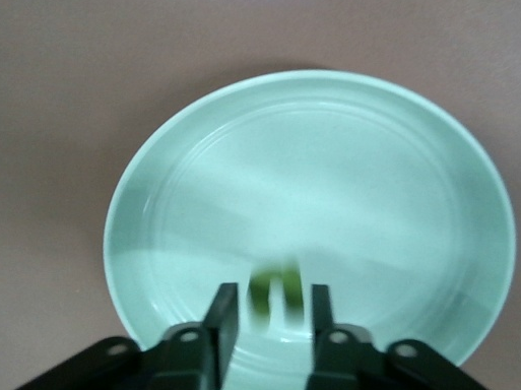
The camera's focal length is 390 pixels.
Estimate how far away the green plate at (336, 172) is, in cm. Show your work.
True size ~ 19.2 cm
Edge pixels: (108, 287), (501, 182)
Size in the image = sqrt((501 - 108)**2 + (287 - 182)**2) = 407 px
Distance from the camera = focal length * true size / size in the image = 390 * 19.2 / 407 = 18.4 cm
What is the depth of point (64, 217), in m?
0.207
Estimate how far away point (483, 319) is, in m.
0.203
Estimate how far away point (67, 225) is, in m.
0.209
